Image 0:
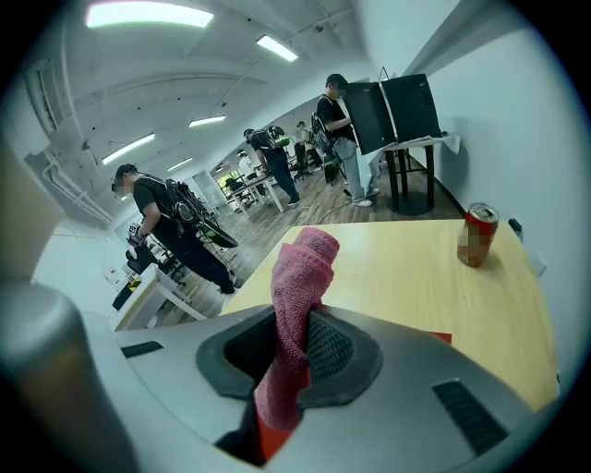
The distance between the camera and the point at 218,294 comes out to 1.6 m.
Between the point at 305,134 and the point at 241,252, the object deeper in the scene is the point at 305,134.
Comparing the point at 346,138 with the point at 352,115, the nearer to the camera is the point at 352,115.
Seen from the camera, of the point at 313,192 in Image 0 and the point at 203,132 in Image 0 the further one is the point at 203,132 in Image 0.
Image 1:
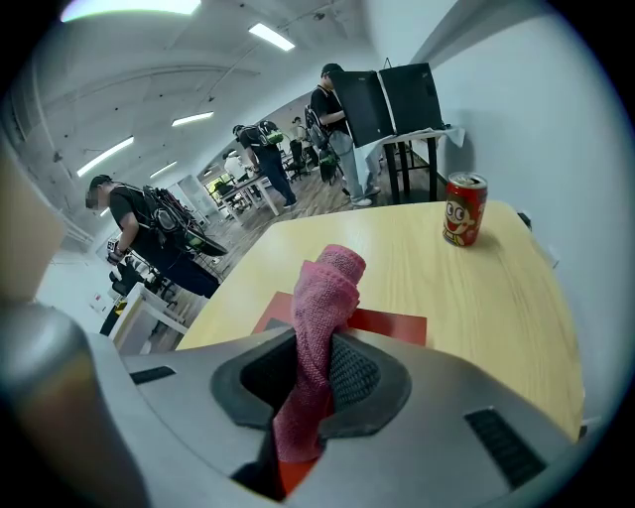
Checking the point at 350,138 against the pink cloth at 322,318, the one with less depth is the pink cloth at 322,318.
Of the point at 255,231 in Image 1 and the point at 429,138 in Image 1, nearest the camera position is the point at 429,138 in Image 1.
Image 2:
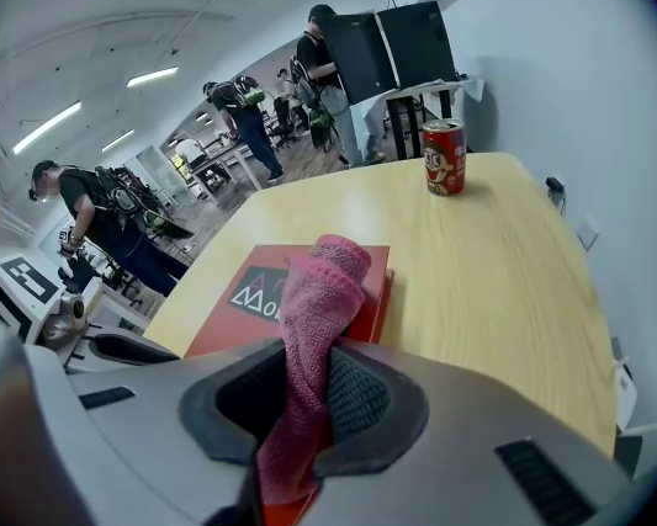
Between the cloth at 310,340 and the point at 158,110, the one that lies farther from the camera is the point at 158,110.
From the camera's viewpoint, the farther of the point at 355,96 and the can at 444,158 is the point at 355,96.
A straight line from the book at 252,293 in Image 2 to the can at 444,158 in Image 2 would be 0.3 m long.
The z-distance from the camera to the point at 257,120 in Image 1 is 3.5 m.
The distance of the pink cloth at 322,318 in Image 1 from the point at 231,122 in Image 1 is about 5.9 m.
